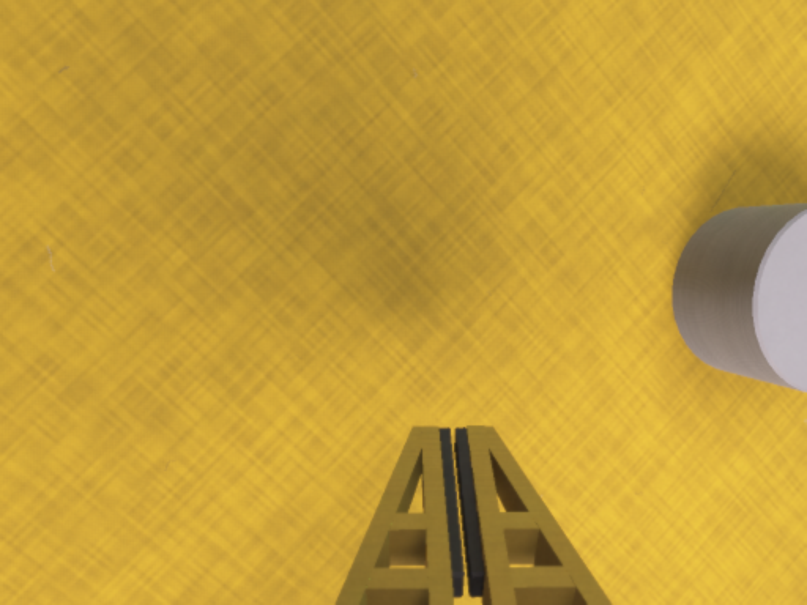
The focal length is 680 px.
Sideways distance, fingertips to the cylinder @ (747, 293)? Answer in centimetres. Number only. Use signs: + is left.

-6.5

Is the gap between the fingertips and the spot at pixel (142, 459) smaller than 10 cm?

yes

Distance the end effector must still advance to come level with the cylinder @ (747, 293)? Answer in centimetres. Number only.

2.7

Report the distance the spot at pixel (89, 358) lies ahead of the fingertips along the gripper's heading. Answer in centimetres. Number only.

1.6

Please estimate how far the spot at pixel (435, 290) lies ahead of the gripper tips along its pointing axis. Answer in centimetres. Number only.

3.7

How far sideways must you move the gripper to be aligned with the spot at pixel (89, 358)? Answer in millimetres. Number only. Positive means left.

73

